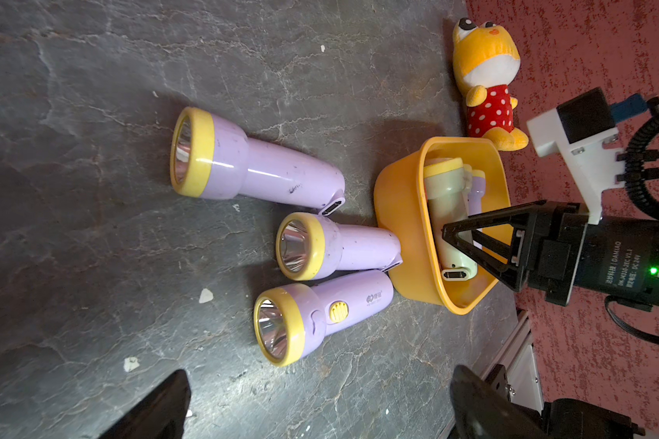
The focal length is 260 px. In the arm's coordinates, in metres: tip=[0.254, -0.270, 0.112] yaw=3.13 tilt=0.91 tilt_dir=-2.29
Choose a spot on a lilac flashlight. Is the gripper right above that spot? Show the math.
Lilac flashlight: at (298, 312)
Spot straight below the gripper: (221, 337)
Offset right in the image ≈ 0.029 m
Offset up in the image ≈ 0.015 m
Image right, in the arm's axes = (cos(yaw), sin(yaw)) = (cos(3.13), sin(3.13)) = (-1.000, 0.012)
Image up, in the arm's axes = (-sin(yaw), cos(yaw)) = (-0.012, -1.000)
Move = offset right × image right + offset up × image up = 0.029 × (-1.000, 0.012) + 0.015 × (-0.012, -1.000) = (-0.029, -0.015) m
New position = tip + move = (0.254, -0.270) + (-0.029, -0.015) = (0.225, -0.285) m
Distance to move = √((-0.029)² + (-0.015)²) = 0.033 m
Lined up (within 0.02 m)? 0.033 ≥ 0.02, so no
